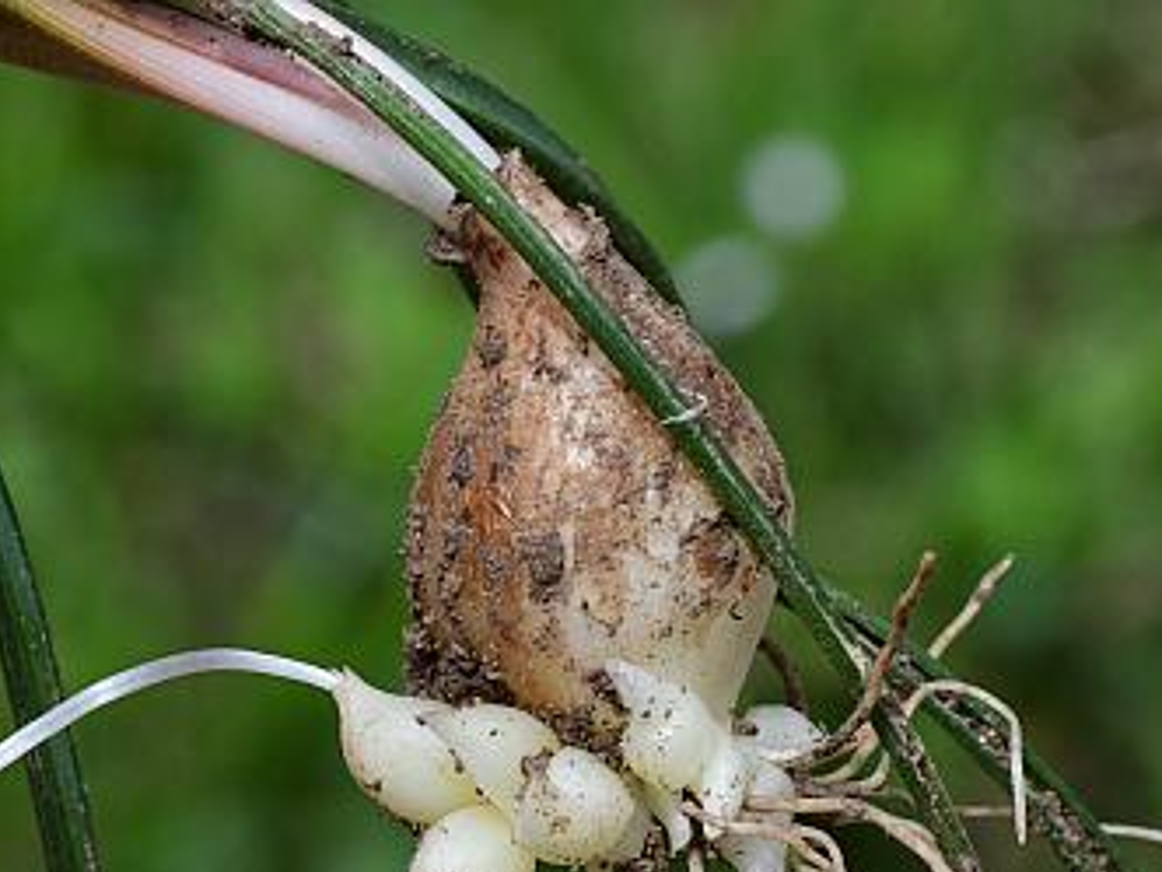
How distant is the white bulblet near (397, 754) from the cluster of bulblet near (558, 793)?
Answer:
0.3 in
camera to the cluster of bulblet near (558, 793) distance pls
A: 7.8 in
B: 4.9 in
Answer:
A
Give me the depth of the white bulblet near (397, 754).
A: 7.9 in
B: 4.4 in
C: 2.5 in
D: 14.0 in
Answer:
A
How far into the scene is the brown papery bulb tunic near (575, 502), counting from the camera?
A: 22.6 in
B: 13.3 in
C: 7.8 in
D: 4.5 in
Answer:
C
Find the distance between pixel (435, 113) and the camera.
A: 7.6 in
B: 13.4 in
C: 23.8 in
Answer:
A
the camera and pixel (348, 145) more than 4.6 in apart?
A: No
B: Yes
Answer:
B
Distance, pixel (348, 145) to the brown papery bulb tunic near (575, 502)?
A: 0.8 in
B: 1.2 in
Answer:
A
